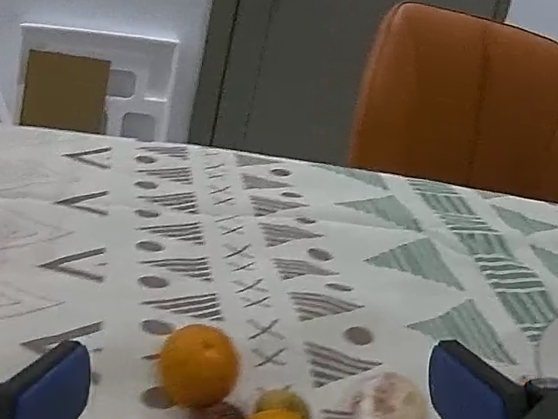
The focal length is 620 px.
Query: Does a 0.06m opening suffice to grasp the small orange fruit at (196, 358) across its width? (yes/no)
Result: yes
Query: Need depth of the small orange fruit at (196, 358) from the camera. Measure in m. Just the number.
Result: 0.287
